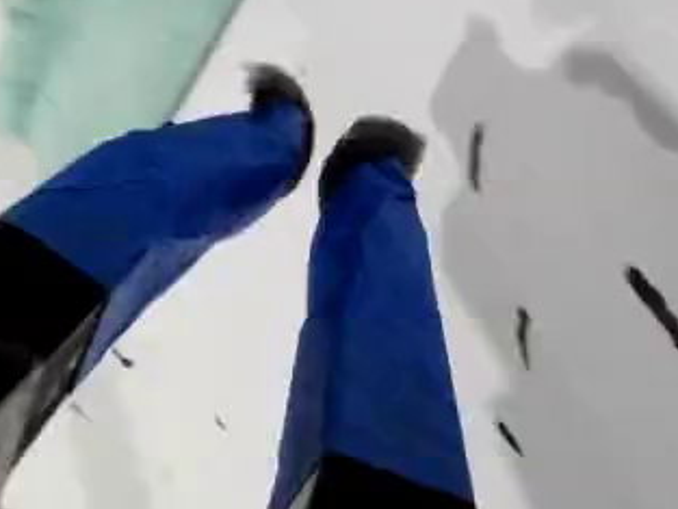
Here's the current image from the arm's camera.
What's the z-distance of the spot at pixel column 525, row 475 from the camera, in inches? 6.7 inches, roughly.
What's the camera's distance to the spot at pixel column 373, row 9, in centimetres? I'd say 18.2 centimetres.
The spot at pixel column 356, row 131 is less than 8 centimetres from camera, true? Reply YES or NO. NO
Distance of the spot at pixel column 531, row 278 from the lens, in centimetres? About 16.3 centimetres.
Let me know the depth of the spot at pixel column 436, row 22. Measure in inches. Depth: 6.7 inches.
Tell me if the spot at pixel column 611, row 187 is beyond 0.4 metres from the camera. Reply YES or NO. NO
